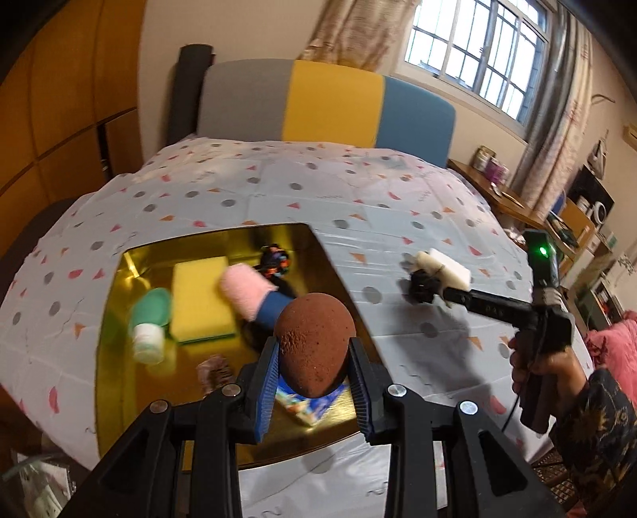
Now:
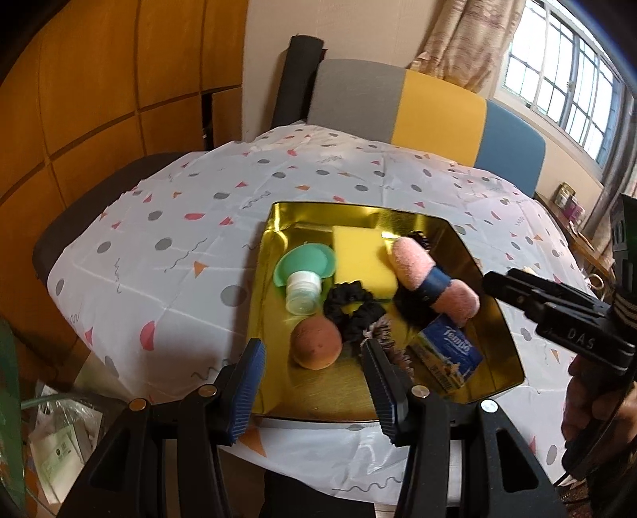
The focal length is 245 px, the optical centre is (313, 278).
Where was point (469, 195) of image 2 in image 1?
[362, 179]
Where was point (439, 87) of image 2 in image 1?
[330, 72]
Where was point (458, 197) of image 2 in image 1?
[348, 185]
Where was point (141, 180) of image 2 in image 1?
[40, 239]
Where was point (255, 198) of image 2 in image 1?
[123, 242]
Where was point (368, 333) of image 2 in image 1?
[205, 378]
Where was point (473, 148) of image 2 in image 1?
[371, 128]
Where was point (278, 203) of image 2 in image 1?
[127, 252]
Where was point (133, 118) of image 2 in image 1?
[33, 169]
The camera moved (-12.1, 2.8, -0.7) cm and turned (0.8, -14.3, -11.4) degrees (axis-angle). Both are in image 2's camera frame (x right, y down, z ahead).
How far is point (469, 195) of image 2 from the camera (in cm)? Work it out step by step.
In image 1: (362, 179)
Lens distortion: too large to triangulate
Depth ~ 60.3 cm
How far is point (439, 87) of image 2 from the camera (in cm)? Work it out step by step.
In image 1: (330, 72)
Lens distortion: too large to triangulate
Depth ~ 67.5 cm
